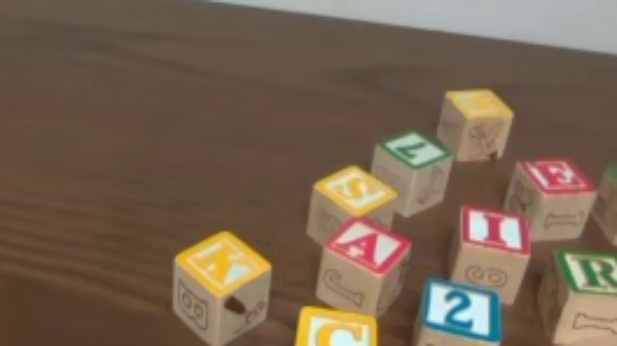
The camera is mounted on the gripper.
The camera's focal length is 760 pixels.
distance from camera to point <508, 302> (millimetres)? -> 358 millimetres
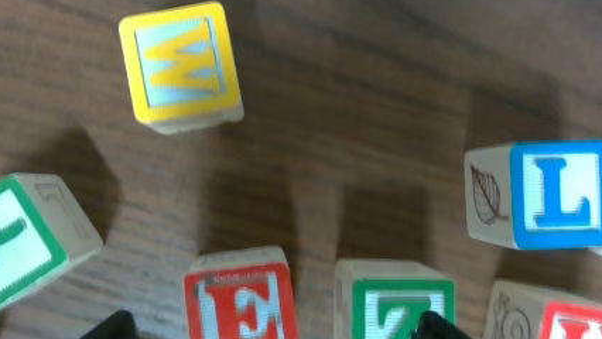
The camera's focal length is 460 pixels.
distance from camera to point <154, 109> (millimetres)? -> 126 millimetres
